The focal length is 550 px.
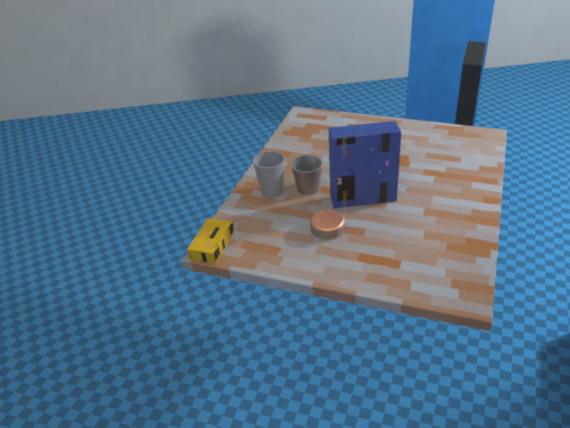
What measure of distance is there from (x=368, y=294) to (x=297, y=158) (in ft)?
1.53

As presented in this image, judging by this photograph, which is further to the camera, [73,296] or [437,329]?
[73,296]

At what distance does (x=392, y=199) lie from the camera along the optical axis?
1.43 meters

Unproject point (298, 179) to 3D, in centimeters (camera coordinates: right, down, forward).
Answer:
(3.6, -9.2, 145.8)

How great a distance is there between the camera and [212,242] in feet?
4.30

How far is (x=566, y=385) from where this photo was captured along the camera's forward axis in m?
1.82

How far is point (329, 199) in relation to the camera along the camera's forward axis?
1.47 meters

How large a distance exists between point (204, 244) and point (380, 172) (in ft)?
1.54

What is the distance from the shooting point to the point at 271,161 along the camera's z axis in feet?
4.90

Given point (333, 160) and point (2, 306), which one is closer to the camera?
point (333, 160)

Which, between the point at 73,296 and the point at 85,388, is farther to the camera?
the point at 73,296

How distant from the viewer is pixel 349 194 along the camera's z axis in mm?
1410

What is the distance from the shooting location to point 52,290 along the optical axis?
238.2 centimetres

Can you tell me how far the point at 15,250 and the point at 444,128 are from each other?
6.607ft

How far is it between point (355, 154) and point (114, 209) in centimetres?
180.4

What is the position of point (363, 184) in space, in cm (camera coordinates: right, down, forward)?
(20.2, -7.5, 139.5)

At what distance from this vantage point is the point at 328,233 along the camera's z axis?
1319 mm

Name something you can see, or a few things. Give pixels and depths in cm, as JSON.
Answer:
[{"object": "box", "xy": [210, 240], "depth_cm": 131.5}, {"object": "cup", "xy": [270, 175], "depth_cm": 143.3}, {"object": "can", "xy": [326, 224], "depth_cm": 132.9}]
